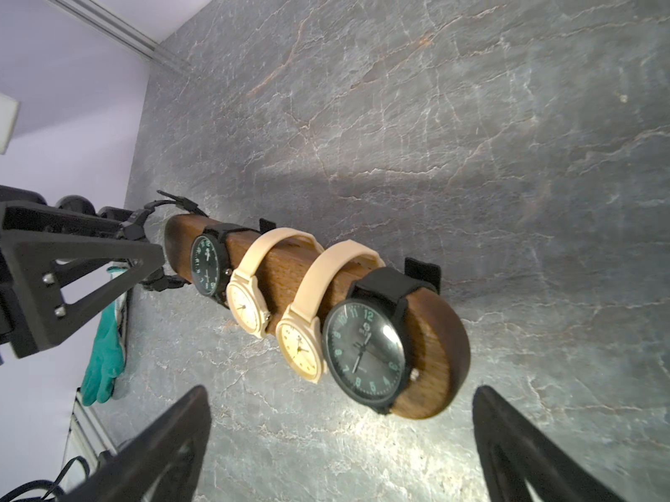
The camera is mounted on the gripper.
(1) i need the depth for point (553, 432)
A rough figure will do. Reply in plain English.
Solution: Its depth is about 14 cm.
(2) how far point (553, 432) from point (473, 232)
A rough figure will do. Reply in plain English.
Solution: About 10 cm apart.
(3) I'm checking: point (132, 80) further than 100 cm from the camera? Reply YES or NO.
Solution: NO
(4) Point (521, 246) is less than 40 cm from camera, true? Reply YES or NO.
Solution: YES
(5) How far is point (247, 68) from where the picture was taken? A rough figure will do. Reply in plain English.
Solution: Around 36 cm.
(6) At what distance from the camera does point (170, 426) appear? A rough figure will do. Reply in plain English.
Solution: Its depth is about 8 cm.
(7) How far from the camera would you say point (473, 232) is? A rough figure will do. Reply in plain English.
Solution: Estimated at 18 cm.
